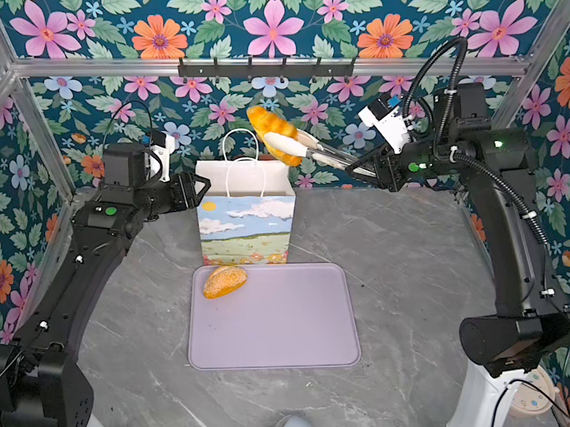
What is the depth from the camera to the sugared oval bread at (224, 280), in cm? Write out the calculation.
Real span ≈ 11.4 cm
Opposite edges: (203, 291), (245, 270)
Apparent span = √((245 − 203)² + (291 − 270)²) = 47 px
Focal length ≈ 410 px
Distance from the camera = focal length × real span ÷ apparent span = 410 × 11.4 ÷ 47 = 99.4 cm
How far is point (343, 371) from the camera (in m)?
0.894
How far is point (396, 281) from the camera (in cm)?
103.6
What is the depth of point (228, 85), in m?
1.010
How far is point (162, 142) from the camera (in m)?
0.726
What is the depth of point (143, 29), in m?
0.896
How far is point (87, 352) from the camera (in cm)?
92.5
